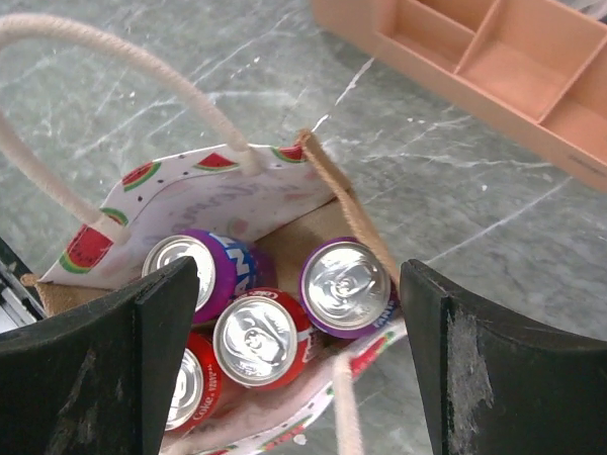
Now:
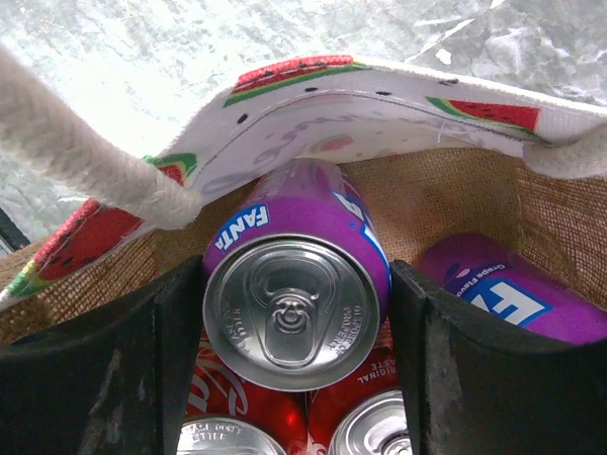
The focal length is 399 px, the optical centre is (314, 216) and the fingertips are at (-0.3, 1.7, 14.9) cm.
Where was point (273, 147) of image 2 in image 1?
[181, 222]
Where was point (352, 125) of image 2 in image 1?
[227, 208]
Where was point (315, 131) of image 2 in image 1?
[209, 216]
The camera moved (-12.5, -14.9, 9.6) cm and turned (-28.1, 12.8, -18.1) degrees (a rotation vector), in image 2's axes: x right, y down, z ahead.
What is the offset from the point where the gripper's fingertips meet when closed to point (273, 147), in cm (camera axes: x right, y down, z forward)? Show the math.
Match in image 1: (181, 222)
Lens distortion: small
With the camera's turn undone = (181, 222) rotated by (28.1, -12.8, 18.1) degrees = (82, -75)
Disparity in y = -75 - 147 = -222 px
Pixels from centre = -75 - 216 = -291 px
Depth = (focal length * move down - pixels from centre * move ahead) / disparity = (399 * (-14.9) - (-291) * 9.6) / (-222) = (-5945.1 - (-2793.6)) / (-222) = -3151.5 / (-222) = 14.2 cm
Right of the camera = (x - centre x) * depth / focal length = (273 - 314) * 14.2 / 399 = -1.5 cm
Down from the camera = (y - centre y) * depth / focal length = (147 - 216) * 14.2 / 399 = -2.5 cm
From the fingertips = (right, down, depth) - fingertips = (-1.5, -2.5, 14.2) - (-0.3, 1.7, 14.9) = (-1.2, -4.2, -0.7) cm
Would the fingertips close on that exact spot? no
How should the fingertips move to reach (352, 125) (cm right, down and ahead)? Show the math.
Match in image 1: (227, 208)
Lens distortion: small
With the camera's turn undone = (227, 208) rotated by (28.1, -12.8, 18.1) degrees = (147, -69)
Disparity in x = 147 - 352 = -205 px
Pixels from centre = 147 - 314 = -167 px
Depth = (focal length * move right - pixels from centre * move ahead) / disparity = (399 * (-12.5) - (-167) * 9.6) / (-205) = (-4987.5 - (-1603.2)) / (-205) = -3384.3 / (-205) = 16.5 cm
Right of the camera = (x - centre x) * depth / focal length = (352 - 314) * 16.5 / 399 = 1.6 cm
Down from the camera = (y - centre y) * depth / focal length = (125 - 216) * 16.5 / 399 = -3.8 cm
From the fingertips = (right, down, depth) - fingertips = (1.6, -3.8, 16.5) - (-0.3, 1.7, 14.9) = (1.9, -5.5, 1.6) cm
Would the fingertips close on that exact spot? no
